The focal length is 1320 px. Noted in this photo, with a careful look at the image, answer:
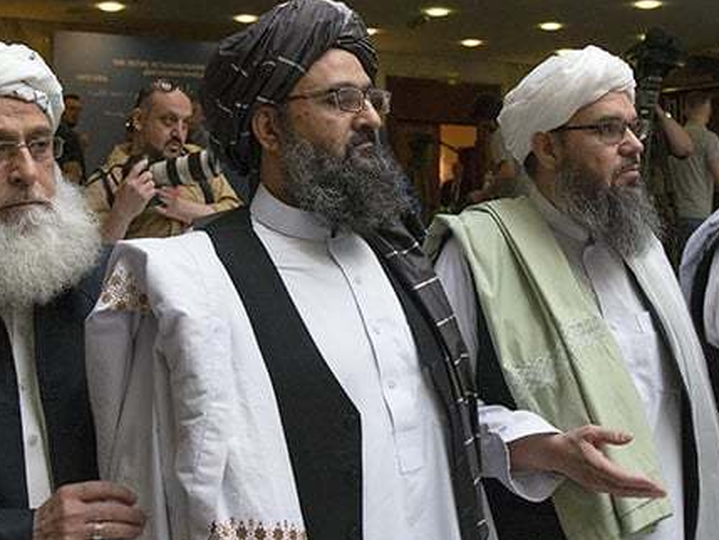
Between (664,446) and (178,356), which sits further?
(664,446)

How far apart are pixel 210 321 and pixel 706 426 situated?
100 cm

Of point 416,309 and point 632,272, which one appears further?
point 632,272

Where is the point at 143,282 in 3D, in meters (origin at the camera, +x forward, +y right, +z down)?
(1.63, -0.26, 0.02)

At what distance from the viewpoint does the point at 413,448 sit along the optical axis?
1.78 m

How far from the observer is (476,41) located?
14208 mm

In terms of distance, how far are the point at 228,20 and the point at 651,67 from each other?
379 inches

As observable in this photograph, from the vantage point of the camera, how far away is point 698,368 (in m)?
2.23

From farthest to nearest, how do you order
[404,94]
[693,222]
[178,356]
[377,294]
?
[404,94] → [693,222] → [377,294] → [178,356]

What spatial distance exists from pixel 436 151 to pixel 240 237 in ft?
44.6

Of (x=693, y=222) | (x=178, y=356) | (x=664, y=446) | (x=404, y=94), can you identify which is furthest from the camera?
(x=404, y=94)

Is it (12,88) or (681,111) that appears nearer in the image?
(12,88)

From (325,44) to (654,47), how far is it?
210cm

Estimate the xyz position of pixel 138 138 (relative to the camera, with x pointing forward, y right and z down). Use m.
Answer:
(3.99, -0.65, -0.39)

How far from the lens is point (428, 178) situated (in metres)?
13.4

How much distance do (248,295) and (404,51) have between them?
1343cm

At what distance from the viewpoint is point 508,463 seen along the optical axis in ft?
6.50

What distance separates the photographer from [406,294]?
188 centimetres

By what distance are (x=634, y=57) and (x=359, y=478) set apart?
2592 millimetres

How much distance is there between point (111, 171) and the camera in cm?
380

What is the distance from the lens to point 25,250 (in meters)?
1.66

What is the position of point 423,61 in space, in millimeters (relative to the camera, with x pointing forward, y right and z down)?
(15186, 735, -2392)

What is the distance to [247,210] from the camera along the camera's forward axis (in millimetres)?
1897
